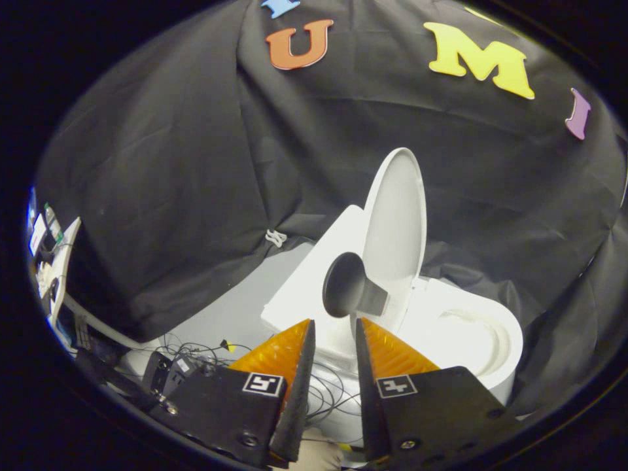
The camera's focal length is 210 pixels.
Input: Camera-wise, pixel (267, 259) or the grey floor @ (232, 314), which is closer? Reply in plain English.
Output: The grey floor @ (232, 314).
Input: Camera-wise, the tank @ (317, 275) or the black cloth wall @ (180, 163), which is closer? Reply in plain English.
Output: The tank.
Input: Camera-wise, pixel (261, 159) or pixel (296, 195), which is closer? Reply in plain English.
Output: Pixel (261, 159).
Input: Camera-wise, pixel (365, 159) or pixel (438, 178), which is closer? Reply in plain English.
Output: Pixel (438, 178).
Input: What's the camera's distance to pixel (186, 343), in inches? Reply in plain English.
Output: Looks like 30.4 inches.
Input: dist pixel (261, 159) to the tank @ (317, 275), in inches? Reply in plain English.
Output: Estimated: 38.6 inches.
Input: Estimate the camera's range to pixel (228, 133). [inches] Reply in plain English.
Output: That's 35.3 inches.
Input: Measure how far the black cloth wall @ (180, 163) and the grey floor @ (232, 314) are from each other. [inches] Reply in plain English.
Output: The distance is about 34.0 inches.
